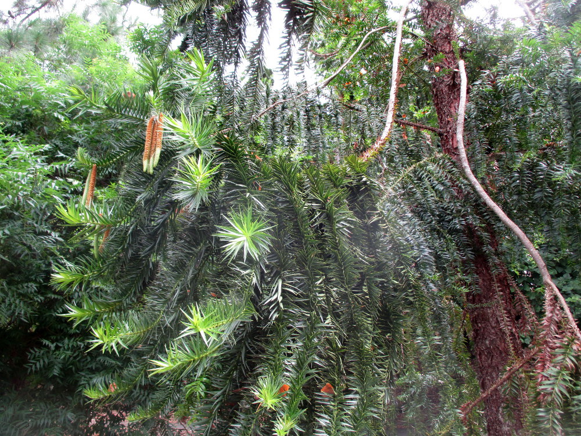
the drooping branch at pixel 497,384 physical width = 1.5 centimetres
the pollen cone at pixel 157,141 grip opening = 1.4 centimetres
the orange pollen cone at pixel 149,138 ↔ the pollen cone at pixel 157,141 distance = 2.9 centimetres
